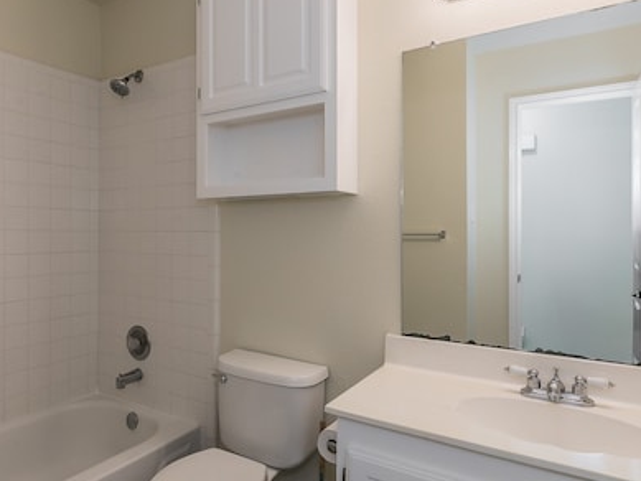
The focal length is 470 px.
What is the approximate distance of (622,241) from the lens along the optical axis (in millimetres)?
1481

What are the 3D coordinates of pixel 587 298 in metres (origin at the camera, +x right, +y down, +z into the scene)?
(0.76, 0.17, 1.53)

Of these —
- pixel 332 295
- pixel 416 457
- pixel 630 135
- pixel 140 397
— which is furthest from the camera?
pixel 140 397

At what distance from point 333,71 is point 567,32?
0.68 m

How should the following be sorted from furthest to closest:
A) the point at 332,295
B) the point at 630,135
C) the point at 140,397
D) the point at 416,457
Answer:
the point at 140,397 > the point at 332,295 > the point at 630,135 > the point at 416,457

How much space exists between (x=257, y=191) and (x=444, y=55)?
0.79 meters

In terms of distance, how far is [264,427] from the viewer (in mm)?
1777

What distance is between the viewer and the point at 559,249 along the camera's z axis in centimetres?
156

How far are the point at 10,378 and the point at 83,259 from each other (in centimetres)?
66

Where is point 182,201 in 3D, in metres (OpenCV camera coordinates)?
(-0.67, -0.18, 2.14)

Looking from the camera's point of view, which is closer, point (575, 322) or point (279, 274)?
point (575, 322)

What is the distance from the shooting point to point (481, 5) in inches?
62.8

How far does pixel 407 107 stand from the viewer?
1.69m

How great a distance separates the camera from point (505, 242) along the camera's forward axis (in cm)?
161

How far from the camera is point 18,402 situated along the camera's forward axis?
205 cm

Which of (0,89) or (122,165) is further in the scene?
(122,165)

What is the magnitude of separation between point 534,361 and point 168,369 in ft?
5.03

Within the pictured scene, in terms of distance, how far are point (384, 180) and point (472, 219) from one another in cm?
32

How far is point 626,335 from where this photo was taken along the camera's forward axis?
147 cm

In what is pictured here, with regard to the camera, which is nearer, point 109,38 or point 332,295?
point 332,295

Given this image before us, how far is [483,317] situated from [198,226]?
122 centimetres

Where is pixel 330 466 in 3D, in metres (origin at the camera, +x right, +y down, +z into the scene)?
(0.02, 0.86, 1.85)

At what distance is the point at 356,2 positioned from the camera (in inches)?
68.5
